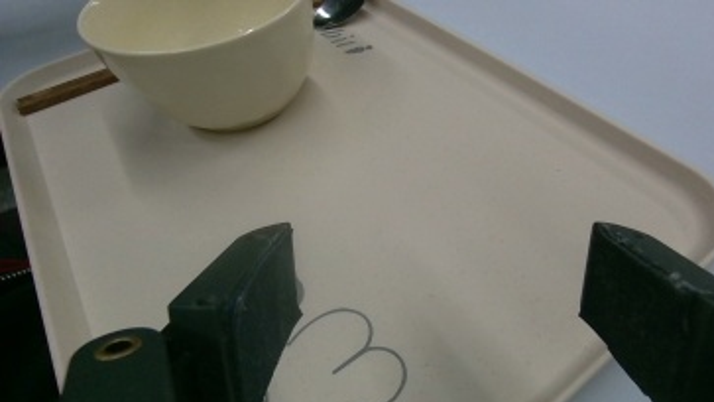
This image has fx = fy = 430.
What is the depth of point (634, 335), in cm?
8.5
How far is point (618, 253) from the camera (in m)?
0.09
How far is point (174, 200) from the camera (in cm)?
22.7
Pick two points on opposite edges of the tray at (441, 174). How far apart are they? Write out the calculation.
Actual size ≈ 29.8 cm
Opposite edges: (41, 304), (713, 185)
Apparent size = √((713 − 41)² + (304 − 185)²) = 682 px
